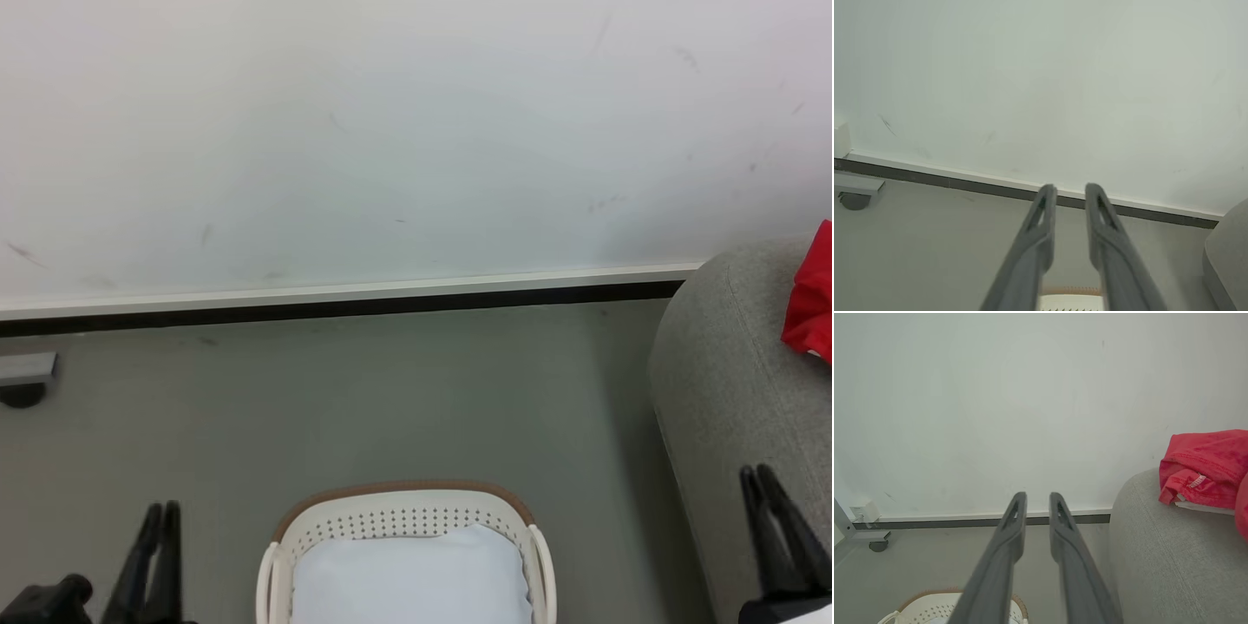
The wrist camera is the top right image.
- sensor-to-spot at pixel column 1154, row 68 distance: 62 centimeters
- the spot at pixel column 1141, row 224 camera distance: 83 centimeters
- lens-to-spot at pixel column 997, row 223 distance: 73 centimeters
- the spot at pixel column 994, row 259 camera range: 63 centimeters
